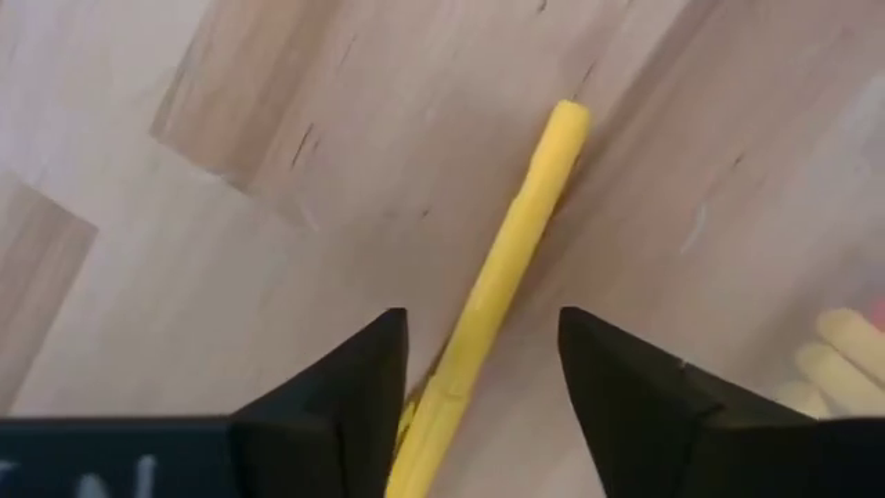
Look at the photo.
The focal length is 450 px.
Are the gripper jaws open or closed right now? The gripper jaws are open.
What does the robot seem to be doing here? Probably picking up the yellow stick-like object.
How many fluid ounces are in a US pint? There are 16 US fluid ounces in a US pint.
Give the straight-line distance between the spot near (515, 270) and the tool tip. (in cm) Answer in JSON. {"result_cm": 1.7}
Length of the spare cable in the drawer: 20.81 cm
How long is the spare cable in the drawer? 20.81 cm
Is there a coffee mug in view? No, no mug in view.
